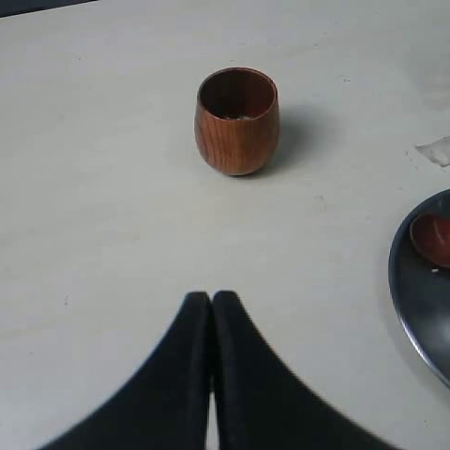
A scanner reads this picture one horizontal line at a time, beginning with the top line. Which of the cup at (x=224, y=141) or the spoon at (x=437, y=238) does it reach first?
The cup

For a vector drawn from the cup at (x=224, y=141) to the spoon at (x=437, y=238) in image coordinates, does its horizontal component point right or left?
Right

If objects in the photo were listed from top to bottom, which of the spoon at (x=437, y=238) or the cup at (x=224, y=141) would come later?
The spoon

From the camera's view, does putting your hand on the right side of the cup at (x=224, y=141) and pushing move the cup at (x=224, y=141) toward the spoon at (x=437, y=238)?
No

